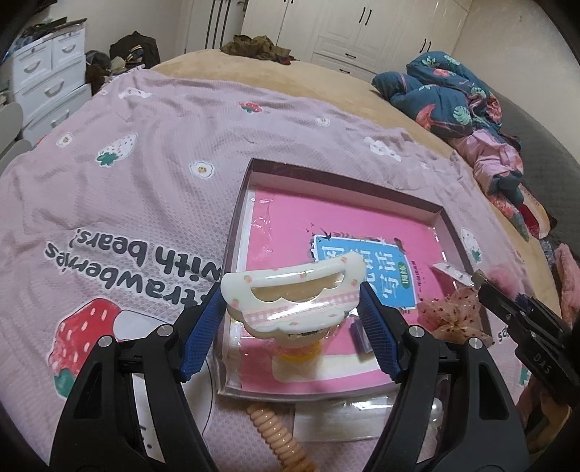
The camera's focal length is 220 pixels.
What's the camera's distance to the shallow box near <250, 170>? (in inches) Roughly 9.6in.
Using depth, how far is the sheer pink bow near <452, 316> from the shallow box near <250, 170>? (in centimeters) approx 28.4cm
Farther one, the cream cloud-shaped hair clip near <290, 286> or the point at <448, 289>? The point at <448, 289>, I'd say.
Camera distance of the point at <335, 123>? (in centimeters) 43.2cm or so.
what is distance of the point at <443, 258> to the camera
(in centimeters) That's 28.0cm.
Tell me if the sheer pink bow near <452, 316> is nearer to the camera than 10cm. No.
